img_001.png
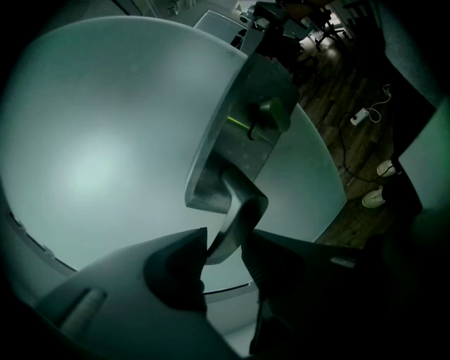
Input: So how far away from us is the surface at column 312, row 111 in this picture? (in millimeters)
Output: The distance from the camera to the surface at column 312, row 111 is 914 millimetres.
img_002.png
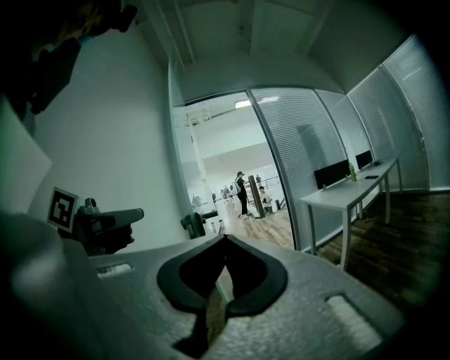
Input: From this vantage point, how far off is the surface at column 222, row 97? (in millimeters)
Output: The z-distance from the camera to the surface at column 222, row 97 is 1258 millimetres.
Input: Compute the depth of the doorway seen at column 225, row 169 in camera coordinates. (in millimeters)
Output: The depth of the doorway seen at column 225, row 169 is 3240 millimetres.
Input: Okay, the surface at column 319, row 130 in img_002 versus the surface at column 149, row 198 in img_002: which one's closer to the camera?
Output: In the depth comparison of the surface at column 319, row 130 in img_002 and the surface at column 149, row 198 in img_002, the closer one is the surface at column 149, row 198 in img_002.
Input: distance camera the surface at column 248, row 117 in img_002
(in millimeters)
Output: The surface at column 248, row 117 in img_002 lies at roughly 3206 millimetres from the camera.
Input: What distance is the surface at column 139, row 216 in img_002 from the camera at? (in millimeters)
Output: Measured from the camera, the surface at column 139, row 216 in img_002 is 186 millimetres away.
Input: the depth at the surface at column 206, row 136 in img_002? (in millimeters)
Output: The image puts the surface at column 206, row 136 in img_002 at a depth of 3218 millimetres.
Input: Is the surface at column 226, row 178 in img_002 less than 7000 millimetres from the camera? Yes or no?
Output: yes
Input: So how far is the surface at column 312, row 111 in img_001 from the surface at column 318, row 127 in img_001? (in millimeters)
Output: A string stretched from the surface at column 312, row 111 in img_001 to the surface at column 318, row 127 in img_001 would measure 253 millimetres.
